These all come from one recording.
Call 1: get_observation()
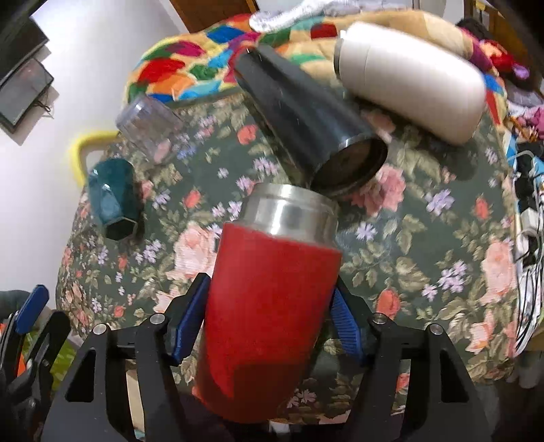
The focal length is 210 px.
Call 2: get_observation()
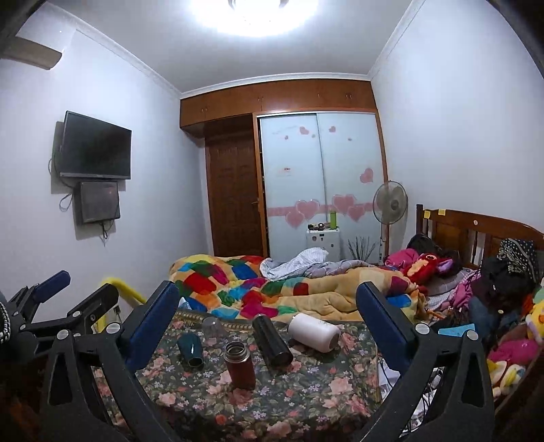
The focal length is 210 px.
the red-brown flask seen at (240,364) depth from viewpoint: 357 mm
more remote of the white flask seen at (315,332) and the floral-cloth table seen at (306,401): The white flask
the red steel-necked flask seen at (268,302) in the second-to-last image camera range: 81 mm
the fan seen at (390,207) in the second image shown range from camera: 1679 mm
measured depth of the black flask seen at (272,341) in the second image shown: 476 mm
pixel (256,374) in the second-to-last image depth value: 79 mm
